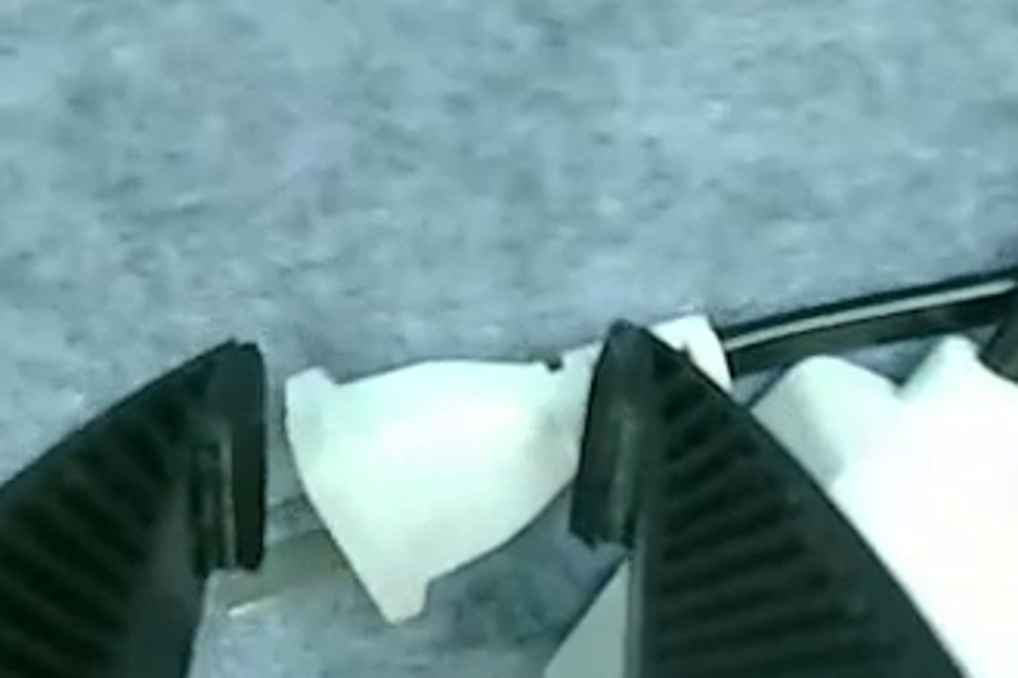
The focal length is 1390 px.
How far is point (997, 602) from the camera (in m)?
0.14
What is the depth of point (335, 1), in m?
0.13
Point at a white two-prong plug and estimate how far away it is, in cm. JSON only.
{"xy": [409, 503], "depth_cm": 14.8}
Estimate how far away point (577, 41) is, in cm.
13.6
